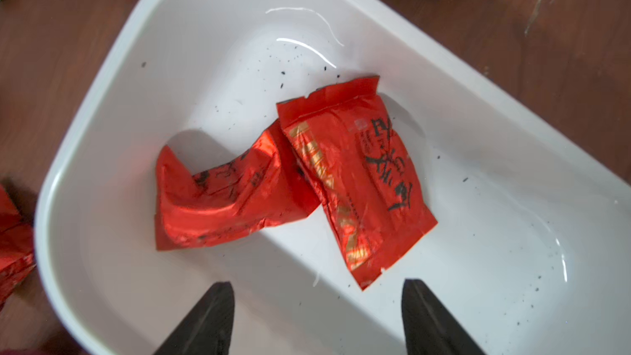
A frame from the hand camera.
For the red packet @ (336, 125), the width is 0.050m.
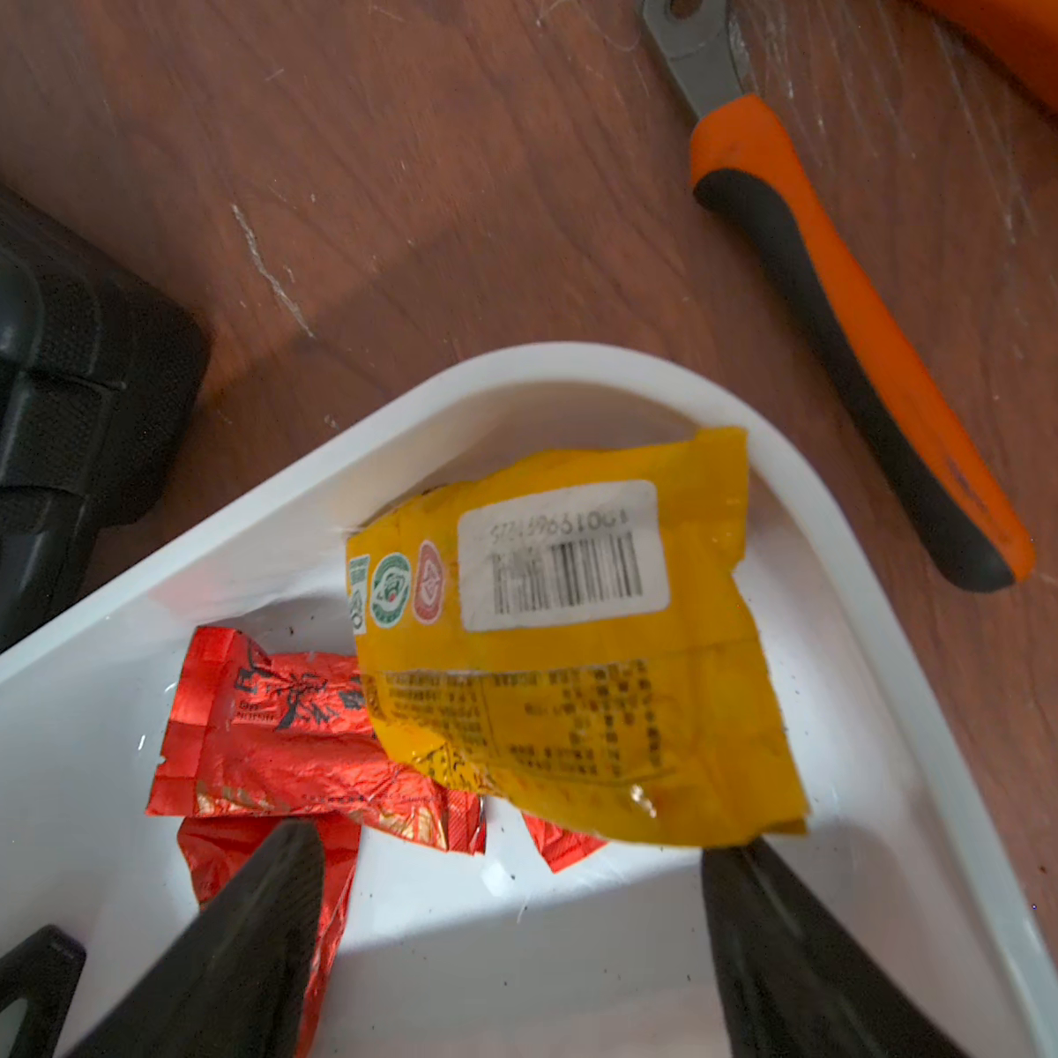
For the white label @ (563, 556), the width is 0.020m.
